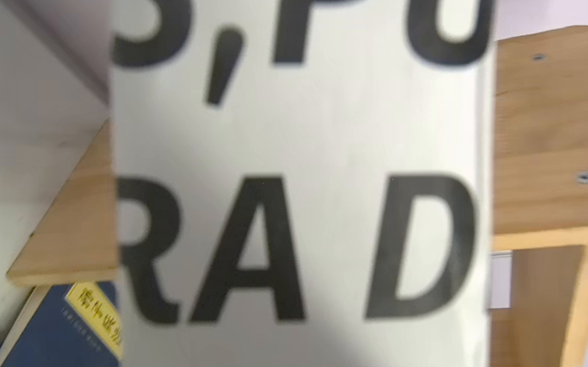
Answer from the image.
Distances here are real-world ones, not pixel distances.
What distance is there between the point at <14, 268> and the point at <367, 57>?
41.3 centimetres.

Determine whether the point at <19, 326> or the point at <556, 18> is closer to the camera.
The point at <19, 326>.

Can you tell how far the point at <367, 57> is from the camera?
5.1 centimetres.

Could you figure out which of the point at <523, 174> and the point at <14, 268> is farther away?
The point at <14, 268>.

Distance, the point at <523, 174> to the point at <556, 18>?
22.5 centimetres.

How far back from the lens is the point at <565, 349>?
32.2 centimetres.

